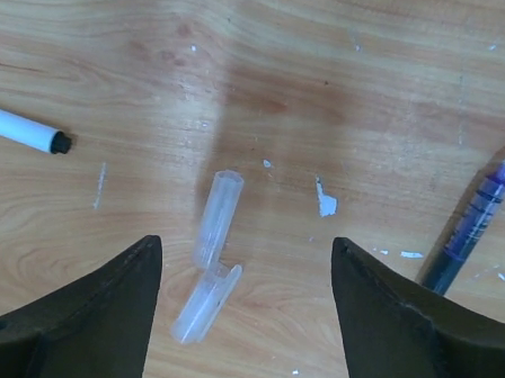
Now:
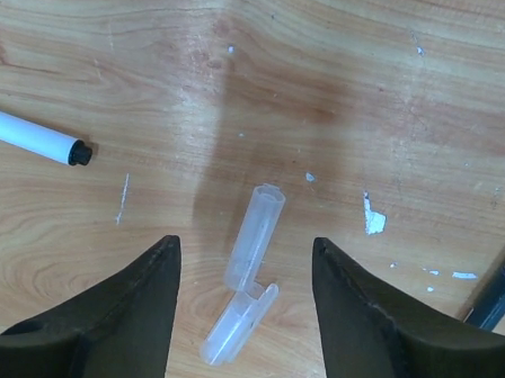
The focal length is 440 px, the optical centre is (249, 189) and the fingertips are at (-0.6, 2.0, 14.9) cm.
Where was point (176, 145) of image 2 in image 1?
[147, 135]
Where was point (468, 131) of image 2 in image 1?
[405, 119]
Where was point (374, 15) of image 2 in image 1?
[317, 17]
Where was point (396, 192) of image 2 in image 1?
[344, 177]
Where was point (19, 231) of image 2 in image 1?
[5, 217]
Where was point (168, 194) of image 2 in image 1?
[140, 180]
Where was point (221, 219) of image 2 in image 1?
[188, 203]
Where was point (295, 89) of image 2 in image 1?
[251, 83]
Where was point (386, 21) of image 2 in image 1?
[327, 23]
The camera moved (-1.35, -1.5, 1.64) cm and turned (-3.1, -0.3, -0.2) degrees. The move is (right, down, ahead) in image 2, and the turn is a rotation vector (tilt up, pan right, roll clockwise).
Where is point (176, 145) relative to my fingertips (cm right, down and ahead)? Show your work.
In image 1: (147, 135)
Lens distortion: small
Without the rotation = (147, 135) rotated by (3.1, 0.3, 0.2) degrees = (149, 110)
Parallax in y = 110 - 145 = -35 px
Pixels from centre = 110 - 189 = -79 px
Depth = (focal length * move down - pixels from centre * move ahead) / parallax = (440 * (-1.5) - (-79) * 1.64) / (-35) = (-660 - (-129.56)) / (-35) = -530.44 / (-35) = 15.2 cm
Right of the camera = (x - centre x) * depth / focal length = (176 - 249) * 15.2 / 440 = -2.5 cm
Down from the camera = (y - centre y) * depth / focal length = (145 - 189) * 15.2 / 440 = -1.5 cm
Offset = (right, down, depth) - fingertips = (-2.5, -1.5, 15.2) - (-0.6, 2.0, 14.9) = (-1.9, -3.5, 0.3) cm
Between the fingers? no
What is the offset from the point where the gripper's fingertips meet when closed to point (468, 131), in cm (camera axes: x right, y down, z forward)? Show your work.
In image 1: (405, 119)
Lens distortion: small
Without the rotation = (405, 119) rotated by (3.1, 0.3, 0.2) degrees = (409, 95)
Parallax in x = 409 - 468 = -59 px
Pixels from centre = 409 - 249 = 160 px
Depth = (focal length * move right - pixels from centre * move ahead) / parallax = (440 * (-1.35) - 160 * 1.64) / (-59) = (-594 - 262.4) / (-59) = -856.4 / (-59) = 14.5 cm
Right of the camera = (x - centre x) * depth / focal length = (468 - 249) * 14.5 / 440 = 7.2 cm
Down from the camera = (y - centre y) * depth / focal length = (131 - 189) * 14.5 / 440 = -1.9 cm
Offset = (right, down, depth) - fingertips = (7.2, -1.9, 14.5) - (-0.6, 2.0, 14.9) = (7.8, -3.9, -0.4) cm
Between the fingers? no
